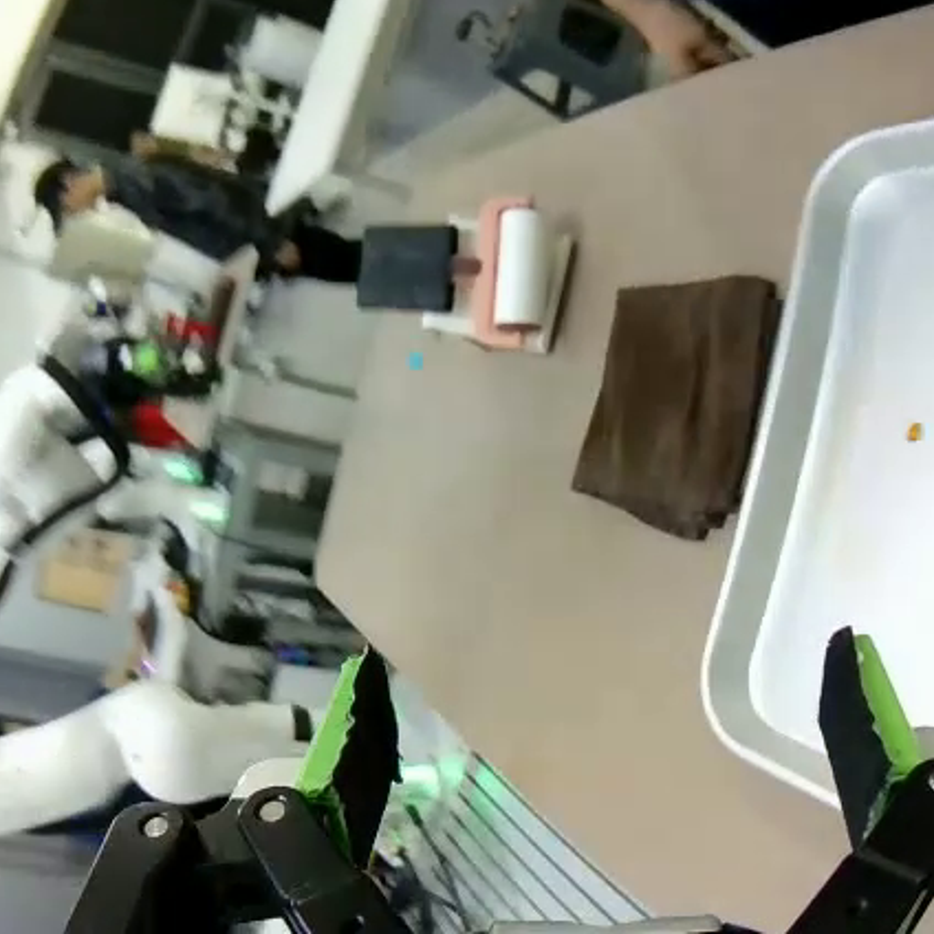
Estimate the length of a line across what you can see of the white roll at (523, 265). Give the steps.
Physical size ~ 10.4 cm
Endpoints: (518, 330), (528, 209)
Apparent size = sqrt((528 - 518)**2 + (330 - 209)**2) = 121 px
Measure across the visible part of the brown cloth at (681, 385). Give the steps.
Physical size ~ 16.7 cm
Endpoints: (648, 523), (706, 284)
Apparent size = sqrt((706 - 648)**2 + (523 - 284)**2) = 246 px
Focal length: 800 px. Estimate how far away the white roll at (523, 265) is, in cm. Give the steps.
Depth = focal length * physical size / apparent size = 800 * 10.4 / 121 = 68.8 cm
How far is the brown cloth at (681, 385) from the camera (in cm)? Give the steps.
Depth = focal length * physical size / apparent size = 800 * 16.7 / 246 = 54.3 cm
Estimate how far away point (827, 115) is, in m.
0.455
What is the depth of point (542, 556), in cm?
63.2
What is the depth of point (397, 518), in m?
0.893
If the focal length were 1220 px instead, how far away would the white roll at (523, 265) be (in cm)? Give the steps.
Depth = focal length * physical size / apparent size = 1220 * 10.4 / 121 = 104.9 cm
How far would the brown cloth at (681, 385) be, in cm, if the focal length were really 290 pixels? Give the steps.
Depth = focal length * physical size / apparent size = 290 * 16.7 / 246 = 19.7 cm
